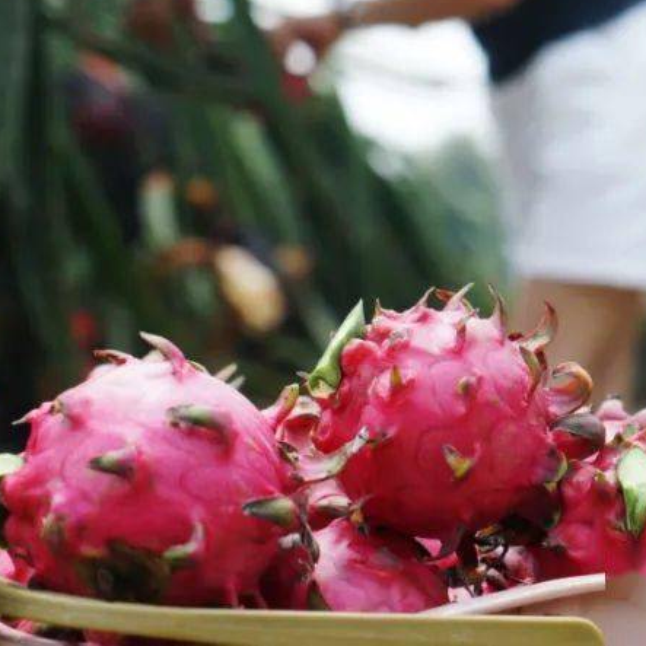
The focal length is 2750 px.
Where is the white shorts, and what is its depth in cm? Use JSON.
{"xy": [613, 156], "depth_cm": 370.5}
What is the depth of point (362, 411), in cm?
193.8
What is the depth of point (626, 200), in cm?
371.0
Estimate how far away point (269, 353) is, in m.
3.98
